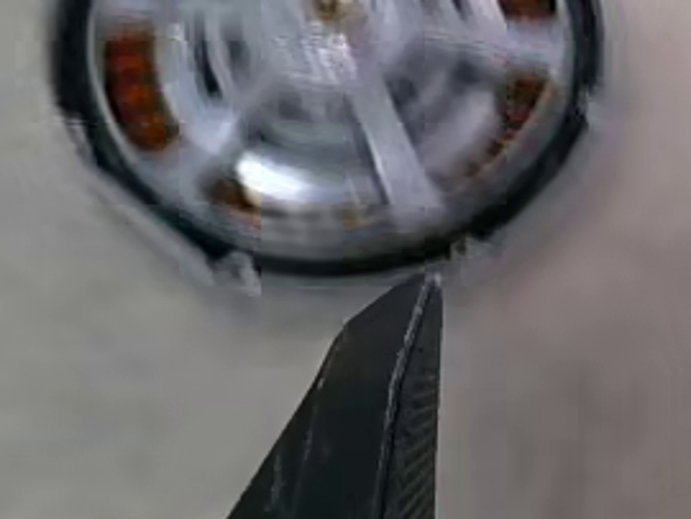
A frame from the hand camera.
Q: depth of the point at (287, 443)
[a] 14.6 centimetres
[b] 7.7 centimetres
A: [b] 7.7 centimetres
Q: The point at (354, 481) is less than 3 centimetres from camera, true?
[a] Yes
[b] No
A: [b] No
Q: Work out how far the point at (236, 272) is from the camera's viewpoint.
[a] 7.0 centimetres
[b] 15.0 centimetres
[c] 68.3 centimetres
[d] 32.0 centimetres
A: [b] 15.0 centimetres
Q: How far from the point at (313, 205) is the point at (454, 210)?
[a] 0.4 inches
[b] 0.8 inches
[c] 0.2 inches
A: [b] 0.8 inches
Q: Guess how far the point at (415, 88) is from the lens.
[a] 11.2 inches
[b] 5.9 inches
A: [b] 5.9 inches
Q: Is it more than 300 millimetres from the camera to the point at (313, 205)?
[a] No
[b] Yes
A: [a] No
